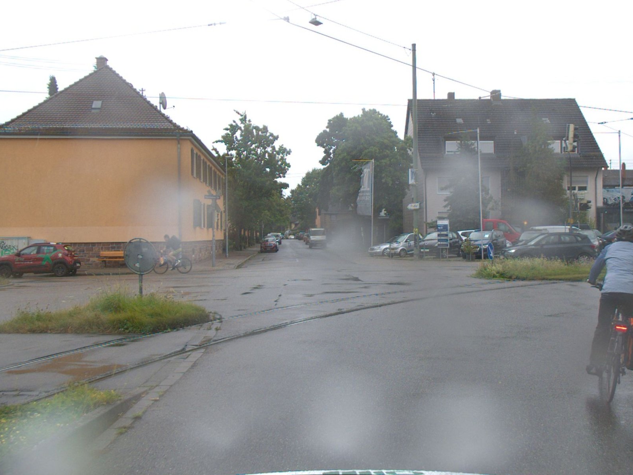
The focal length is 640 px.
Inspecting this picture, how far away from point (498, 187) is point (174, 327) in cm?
4816

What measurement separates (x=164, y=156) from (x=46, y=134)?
6.07m

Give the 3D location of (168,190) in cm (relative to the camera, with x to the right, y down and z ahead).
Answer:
(-791, -241, 3443)

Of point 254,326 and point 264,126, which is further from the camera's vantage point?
point 264,126

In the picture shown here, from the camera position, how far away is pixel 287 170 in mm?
61430

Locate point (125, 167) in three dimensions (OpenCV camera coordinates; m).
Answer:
(-10.14, -3.55, 34.31)

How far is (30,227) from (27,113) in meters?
5.89

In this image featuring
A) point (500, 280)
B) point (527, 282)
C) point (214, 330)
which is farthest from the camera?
point (500, 280)

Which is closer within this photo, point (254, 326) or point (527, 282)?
point (254, 326)

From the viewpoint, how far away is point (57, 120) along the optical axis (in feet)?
114

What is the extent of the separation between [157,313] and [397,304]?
17.7 feet

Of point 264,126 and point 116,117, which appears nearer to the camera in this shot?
point 116,117

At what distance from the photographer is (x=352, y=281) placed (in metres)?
20.6

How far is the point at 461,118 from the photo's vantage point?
59288mm

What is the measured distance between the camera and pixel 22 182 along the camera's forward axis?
1333 inches

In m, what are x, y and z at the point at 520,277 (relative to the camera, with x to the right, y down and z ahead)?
(6.83, 1.27, 21.16)

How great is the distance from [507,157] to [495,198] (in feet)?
11.9

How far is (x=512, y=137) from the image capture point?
52.8 m

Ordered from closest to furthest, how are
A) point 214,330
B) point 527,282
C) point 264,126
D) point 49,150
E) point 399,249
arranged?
point 214,330 → point 527,282 → point 49,150 → point 399,249 → point 264,126

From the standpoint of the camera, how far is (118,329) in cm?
1052

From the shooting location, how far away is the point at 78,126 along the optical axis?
113 ft

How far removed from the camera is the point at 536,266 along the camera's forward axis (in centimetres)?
2256

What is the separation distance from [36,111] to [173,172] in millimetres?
8272
